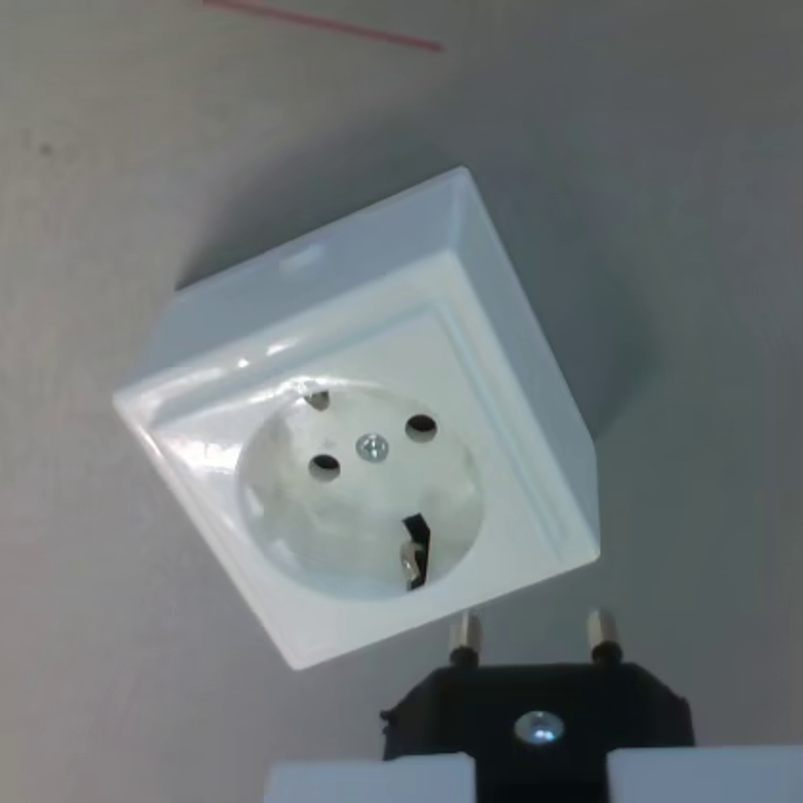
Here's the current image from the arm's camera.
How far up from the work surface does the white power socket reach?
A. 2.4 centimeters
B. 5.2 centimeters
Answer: B. 5.2 centimeters
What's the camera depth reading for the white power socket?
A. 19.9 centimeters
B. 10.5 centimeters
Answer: A. 19.9 centimeters
